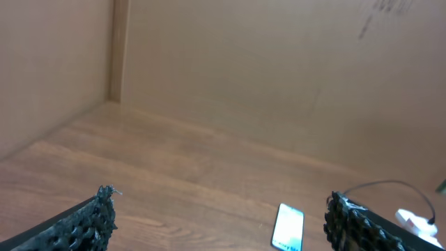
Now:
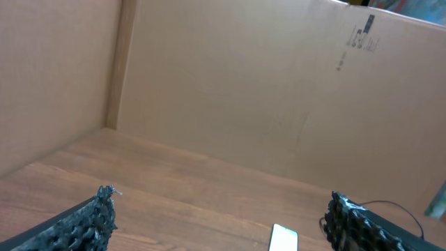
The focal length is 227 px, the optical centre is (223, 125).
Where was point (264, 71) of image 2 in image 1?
[276, 40]
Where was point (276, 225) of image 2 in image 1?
[282, 205]
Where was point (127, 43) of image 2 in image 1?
[125, 9]
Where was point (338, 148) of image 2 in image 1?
[352, 124]
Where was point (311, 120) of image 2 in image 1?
[325, 94]
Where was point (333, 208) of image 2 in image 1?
on the gripper
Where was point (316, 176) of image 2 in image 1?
[326, 151]
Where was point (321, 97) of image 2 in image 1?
[338, 69]
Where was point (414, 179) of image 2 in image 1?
[430, 157]
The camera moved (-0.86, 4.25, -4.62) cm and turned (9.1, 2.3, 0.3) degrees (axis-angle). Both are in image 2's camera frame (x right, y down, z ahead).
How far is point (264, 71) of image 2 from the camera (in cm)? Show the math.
In image 1: (276, 40)
Lens distortion: small
With the camera's turn undone = (276, 40) rotated by (-9.1, -2.3, -0.3) degrees = (264, 79)
Disparity in y = 79 - 71 = 8 px, too small to triangulate
Depth ≈ 95.1 cm
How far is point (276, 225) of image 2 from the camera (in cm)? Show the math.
In image 1: (282, 205)
Lens distortion: small
With the camera's turn undone = (282, 205) rotated by (-9.1, -2.3, -0.3) degrees = (277, 247)
Disparity in y = 247 - 225 = 22 px
Pixels from centre = 247 - 125 = 122 px
Depth = (focal length · move down - pixels from centre · move ahead) / disparity = (227 · 4.25 - 122 · (-4.62)) / 22 = (964.75 - (-563.64)) / 22 = 1528.39 / 22 = 69.5 cm
